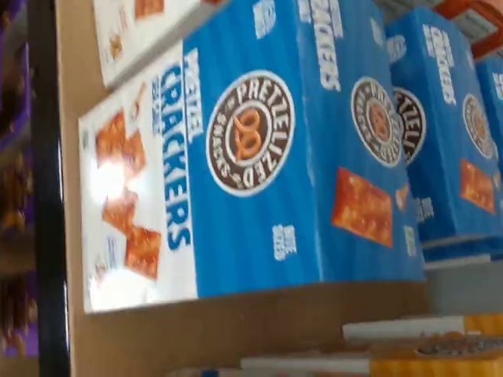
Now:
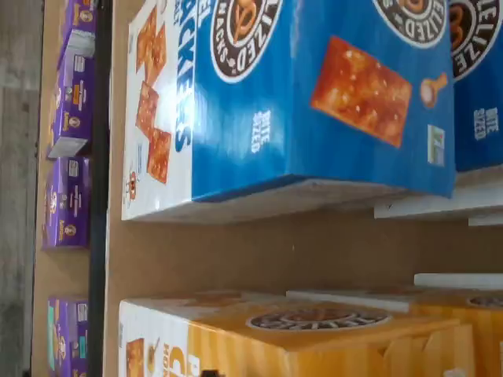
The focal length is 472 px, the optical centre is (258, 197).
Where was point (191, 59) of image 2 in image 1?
[182, 168]
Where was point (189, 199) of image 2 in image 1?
[195, 296]
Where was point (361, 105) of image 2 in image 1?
[364, 219]
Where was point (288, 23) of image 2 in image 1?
[302, 156]
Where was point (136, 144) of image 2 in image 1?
[104, 239]
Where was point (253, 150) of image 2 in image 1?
[277, 257]
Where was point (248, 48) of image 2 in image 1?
[256, 169]
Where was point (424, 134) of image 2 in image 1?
[402, 233]
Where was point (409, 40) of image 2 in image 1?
[384, 162]
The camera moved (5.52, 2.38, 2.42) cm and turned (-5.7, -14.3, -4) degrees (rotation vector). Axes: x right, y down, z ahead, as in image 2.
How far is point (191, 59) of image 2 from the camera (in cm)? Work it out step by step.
Match in image 1: (182, 168)
Lens distortion: small
Without the rotation = (182, 168) rotated by (5.7, 14.3, 4) degrees = (304, 120)
Disparity in x = 304 - 191 = 113 px
Pixels from centre = 304 - 258 = 46 px
Depth = (focal length × move right - pixels from centre × move ahead) / disparity = (472 × 5.52 - 46 × 2.42) / 113 = (2605.44 - 111.32) / 113 = 2494.12 / 113 = 22.1 cm
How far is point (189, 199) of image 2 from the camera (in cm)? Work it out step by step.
Match in image 1: (195, 296)
Lens distortion: small
Without the rotation = (195, 296) rotated by (5.7, 14.3, 4) degrees = (308, 247)
Disparity in x = 308 - 189 = 119 px
Pixels from centre = 308 - 258 = 50 px
Depth = (focal length × move right - pixels from centre × move ahead) / disparity = (472 × 5.52 - 50 × 2.42) / 119 = (2605.44 - 121) / 119 = 2484.44 / 119 = 20.9 cm
